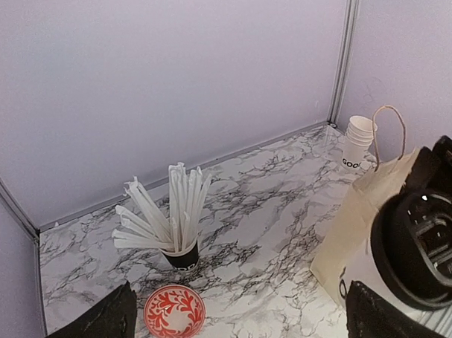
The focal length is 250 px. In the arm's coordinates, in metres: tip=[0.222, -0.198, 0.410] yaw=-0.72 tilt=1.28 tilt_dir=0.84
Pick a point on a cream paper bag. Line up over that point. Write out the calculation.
Cream paper bag: pixel (375, 187)
Spot straight below the gripper: below the image
Gap right in the image ~ 0.250 m
Gap up in the image ~ 0.253 m
Image right, in the arm's axes = (cos(yaw), sin(yaw)) = (cos(-0.72), sin(-0.72)) = (0.752, -0.659)
Image up, in the arm's axes = (-sin(yaw), cos(yaw)) = (0.659, 0.752)
Move = gap right * image right + gap up * image up = 0.250 * (0.752, -0.659) + 0.253 * (0.659, 0.752) = (0.355, 0.026) m
Target = tip + move = (0.222, -0.198) + (0.355, 0.026) = (0.577, -0.172) m
Length of the move = sqrt(0.355**2 + 0.026**2) = 0.356 m
Lined up to begin with (within 0.02 m)? 0.356 >= 0.02, so no
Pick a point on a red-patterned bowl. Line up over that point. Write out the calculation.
Red-patterned bowl: pixel (175, 310)
Spot straight below the gripper: below the image
Gap right in the image ~ -0.124 m
Gap up in the image ~ 0.109 m
Image right, in the arm's axes = (cos(yaw), sin(yaw)) = (cos(-0.72), sin(-0.72)) = (0.752, -0.659)
Image up, in the arm's axes = (-sin(yaw), cos(yaw)) = (0.659, 0.752)
Move = gap right * image right + gap up * image up = -0.124 * (0.752, -0.659) + 0.109 * (0.659, 0.752) = (-0.021, 0.164) m
Target = tip + move = (0.222, -0.198) + (-0.021, 0.164) = (0.201, -0.034) m
Length of the move = sqrt((-0.021)**2 + 0.164**2) = 0.165 m
Lined up to begin with (within 0.02 m)? 0.165 >= 0.02, so no
